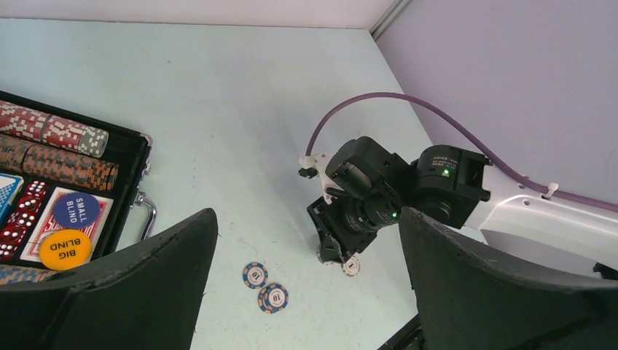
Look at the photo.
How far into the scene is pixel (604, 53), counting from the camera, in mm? 589
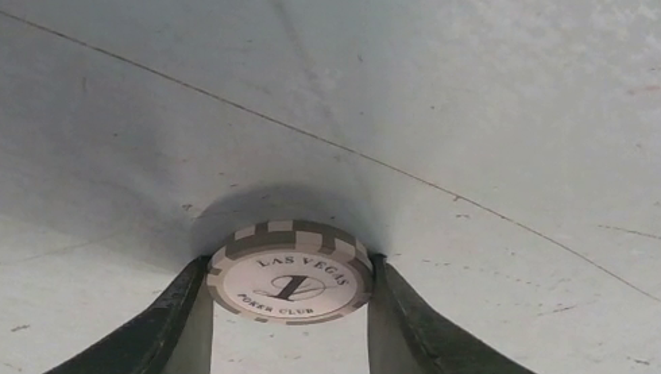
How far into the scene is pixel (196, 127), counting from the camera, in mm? 109
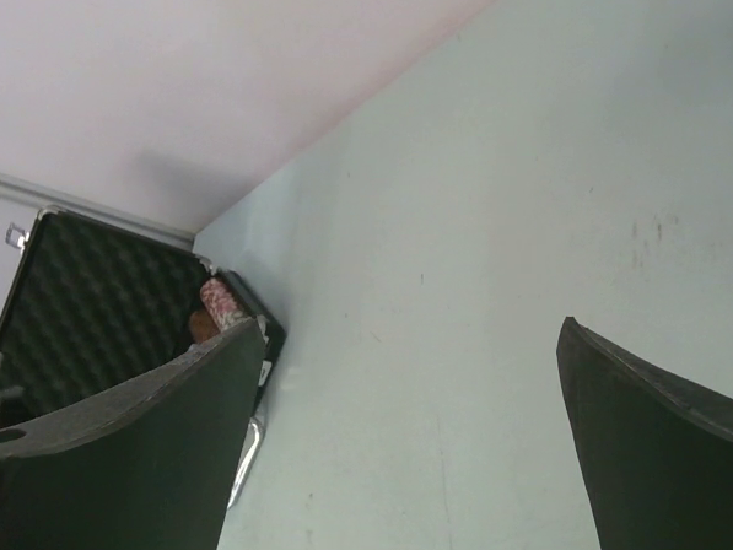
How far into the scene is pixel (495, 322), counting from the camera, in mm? 344
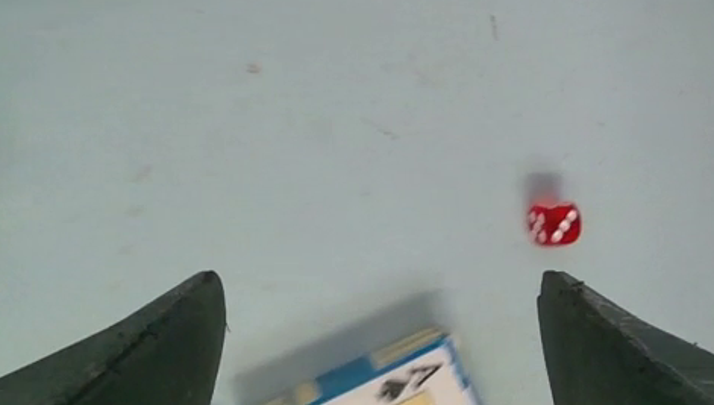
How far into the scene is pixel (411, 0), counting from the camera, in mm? 272
